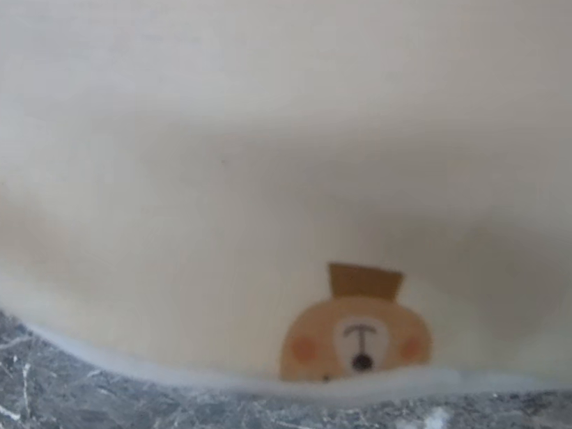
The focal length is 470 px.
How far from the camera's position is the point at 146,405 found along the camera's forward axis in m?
0.168

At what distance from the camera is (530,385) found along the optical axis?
5.79 inches

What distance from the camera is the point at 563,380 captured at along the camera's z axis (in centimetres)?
14.4

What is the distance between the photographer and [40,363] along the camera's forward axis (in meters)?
0.167

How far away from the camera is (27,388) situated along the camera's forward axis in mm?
170

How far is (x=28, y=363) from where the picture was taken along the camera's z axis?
16.7 centimetres

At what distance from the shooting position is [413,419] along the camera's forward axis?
0.163 metres
